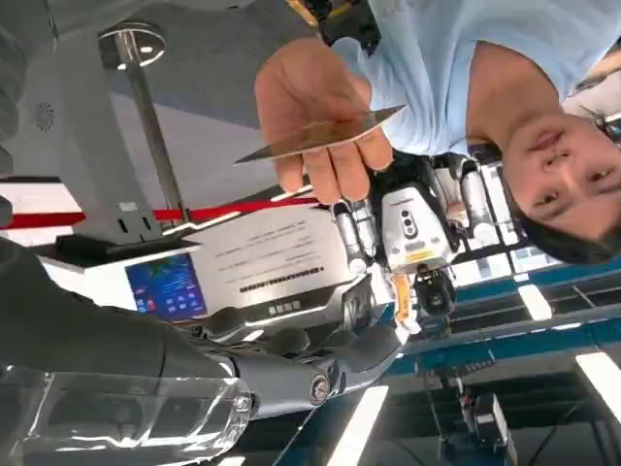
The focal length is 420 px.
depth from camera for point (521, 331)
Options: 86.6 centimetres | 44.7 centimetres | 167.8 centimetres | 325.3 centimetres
325.3 centimetres
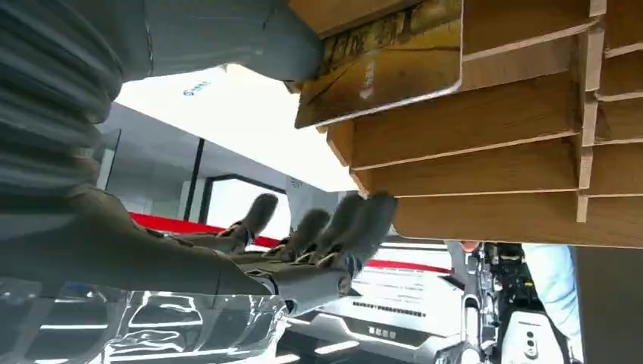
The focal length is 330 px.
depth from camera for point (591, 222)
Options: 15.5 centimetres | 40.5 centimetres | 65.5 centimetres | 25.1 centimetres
15.5 centimetres
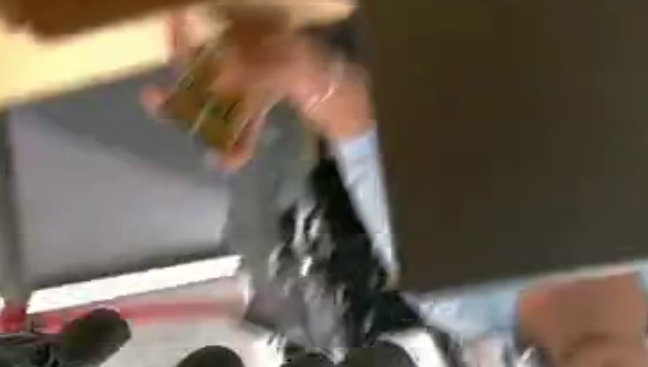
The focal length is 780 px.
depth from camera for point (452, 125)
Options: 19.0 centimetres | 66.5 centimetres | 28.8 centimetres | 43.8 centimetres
28.8 centimetres
